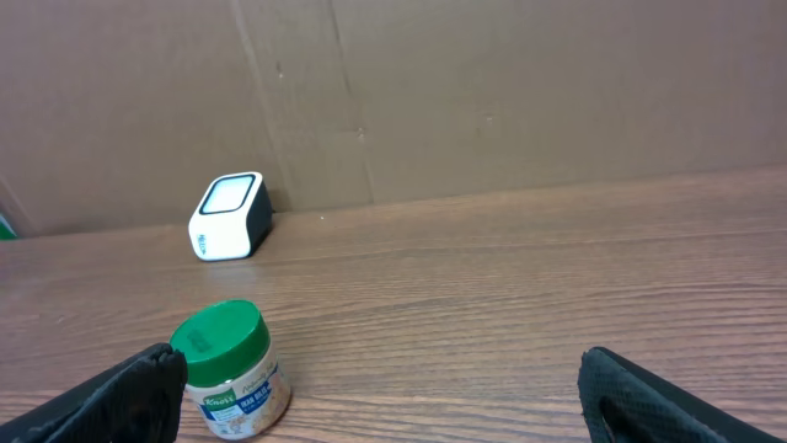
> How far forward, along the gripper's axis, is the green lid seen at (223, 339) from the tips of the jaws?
roughly 146 mm
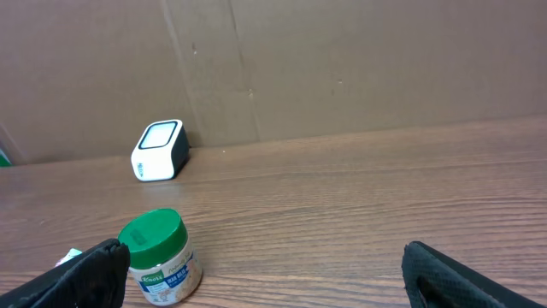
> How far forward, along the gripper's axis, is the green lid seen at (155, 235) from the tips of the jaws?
roughly 146 mm
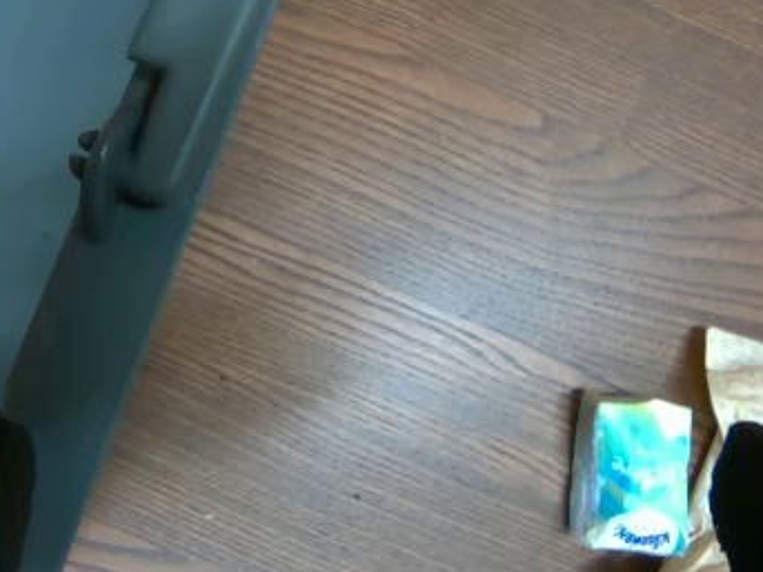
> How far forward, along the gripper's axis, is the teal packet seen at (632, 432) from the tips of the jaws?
roughly 197 mm
